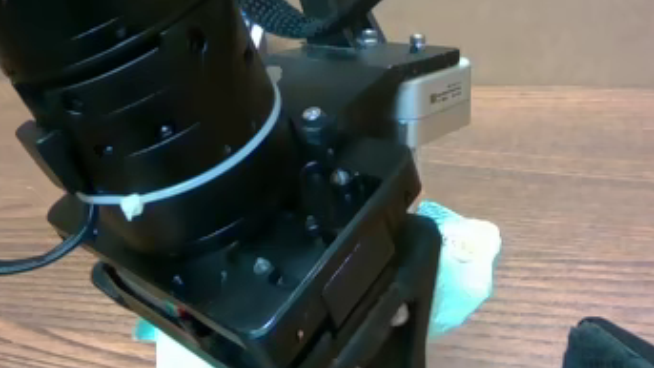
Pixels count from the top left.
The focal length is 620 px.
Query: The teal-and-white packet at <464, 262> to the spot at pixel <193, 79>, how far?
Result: That's roughly 12.2 centimetres.
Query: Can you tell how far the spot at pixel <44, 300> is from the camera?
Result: I'd estimate 39.5 centimetres.
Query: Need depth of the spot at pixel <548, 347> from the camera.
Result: Roughly 33.8 centimetres.
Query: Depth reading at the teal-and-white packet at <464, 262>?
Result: It's about 21.2 centimetres away.
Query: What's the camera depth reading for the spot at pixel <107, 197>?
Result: It's about 13.8 centimetres away.
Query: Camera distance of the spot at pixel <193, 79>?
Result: Approximately 12.5 centimetres.
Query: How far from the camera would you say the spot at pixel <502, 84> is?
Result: Roughly 61.7 centimetres.
